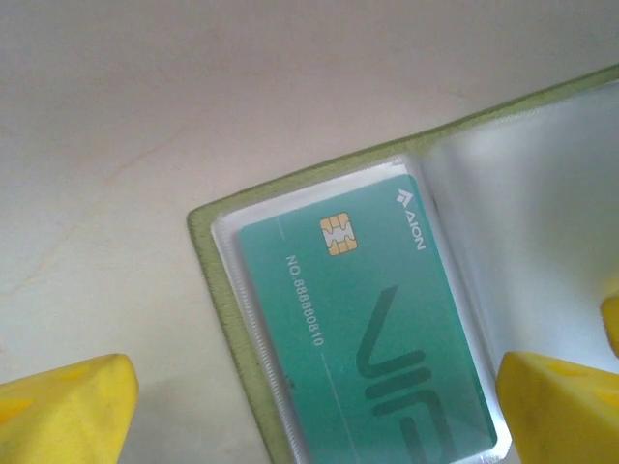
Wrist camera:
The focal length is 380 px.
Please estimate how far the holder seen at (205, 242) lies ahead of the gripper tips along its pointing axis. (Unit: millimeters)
37 millimeters
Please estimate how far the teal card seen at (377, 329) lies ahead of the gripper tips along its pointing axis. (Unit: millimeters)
21 millimeters
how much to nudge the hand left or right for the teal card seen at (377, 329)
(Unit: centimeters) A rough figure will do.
Right 2 centimeters
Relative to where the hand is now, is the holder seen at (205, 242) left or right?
Left
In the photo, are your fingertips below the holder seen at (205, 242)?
Yes
